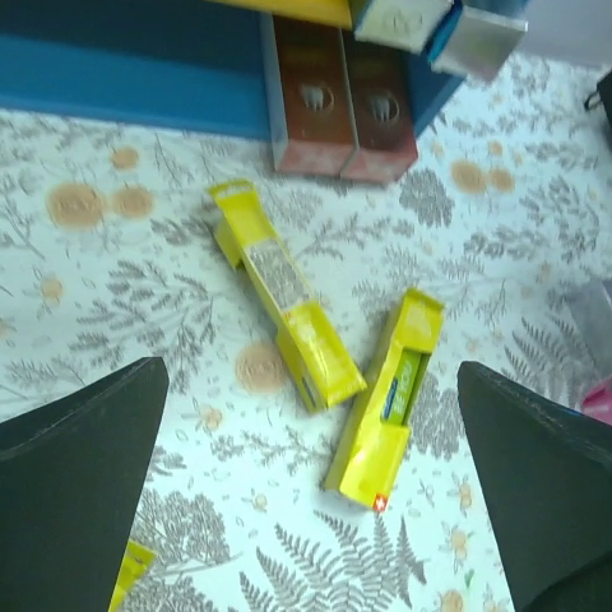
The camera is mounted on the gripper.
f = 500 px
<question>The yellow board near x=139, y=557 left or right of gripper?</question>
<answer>left</answer>
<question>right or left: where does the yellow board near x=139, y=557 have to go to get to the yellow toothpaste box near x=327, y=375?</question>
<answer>right</answer>
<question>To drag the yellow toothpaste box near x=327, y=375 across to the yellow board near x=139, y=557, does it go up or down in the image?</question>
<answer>down</answer>
